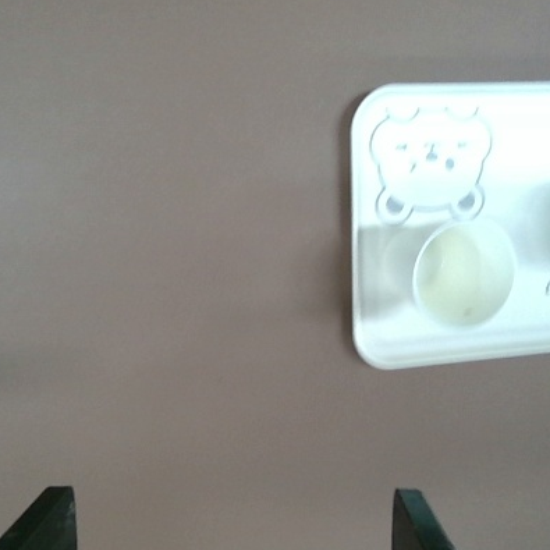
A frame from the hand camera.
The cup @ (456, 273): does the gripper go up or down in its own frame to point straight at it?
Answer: up
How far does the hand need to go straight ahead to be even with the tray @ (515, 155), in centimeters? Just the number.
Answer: 29.1
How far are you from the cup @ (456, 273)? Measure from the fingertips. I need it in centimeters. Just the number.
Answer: 33.0
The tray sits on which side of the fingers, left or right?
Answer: right
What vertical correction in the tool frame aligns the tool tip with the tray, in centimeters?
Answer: 16.7 up
